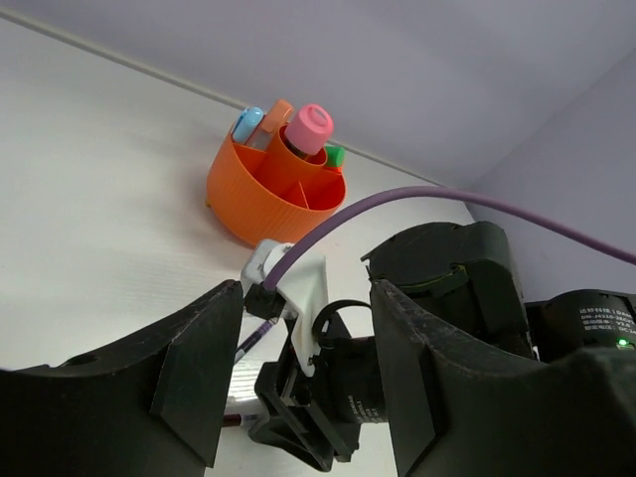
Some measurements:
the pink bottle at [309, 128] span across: 5 cm
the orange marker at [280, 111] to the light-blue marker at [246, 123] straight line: 7 cm
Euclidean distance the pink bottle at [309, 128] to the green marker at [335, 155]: 7 cm
